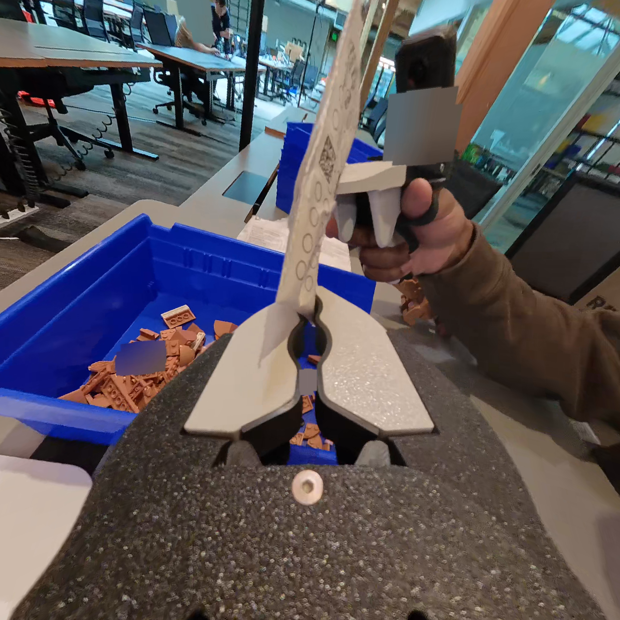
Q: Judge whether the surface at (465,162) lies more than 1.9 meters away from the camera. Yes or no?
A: no
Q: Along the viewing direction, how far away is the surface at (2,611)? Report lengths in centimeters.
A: 14.8
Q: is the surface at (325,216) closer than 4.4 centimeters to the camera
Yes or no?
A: no
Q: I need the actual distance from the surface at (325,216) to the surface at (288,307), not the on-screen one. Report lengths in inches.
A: 1.5
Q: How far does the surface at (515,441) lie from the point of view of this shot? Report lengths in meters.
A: 0.333
